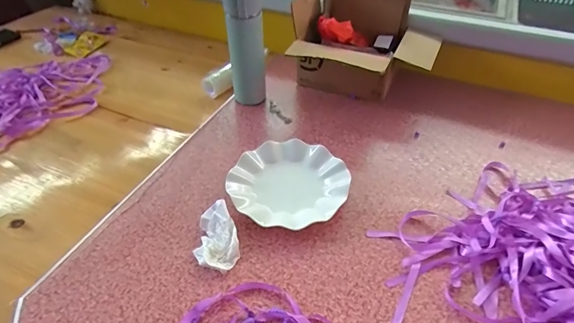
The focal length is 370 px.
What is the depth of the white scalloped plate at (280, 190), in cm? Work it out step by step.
Endpoints: (224, 184), (351, 184)
True span ≈ 20.3 cm
Span in the image = 351 - 224 = 127 px
Depth = focal length × true span / span in the image = 370 × 20.3 / 127 = 59.1 cm
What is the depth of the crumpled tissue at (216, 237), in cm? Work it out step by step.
Endpoints: (223, 199), (208, 267)
True span ≈ 9.7 cm
Span in the image = √((223 - 208)² + (267 - 199)²) = 70 px
Depth = focal length × true span / span in the image = 370 × 9.7 / 70 = 51.3 cm
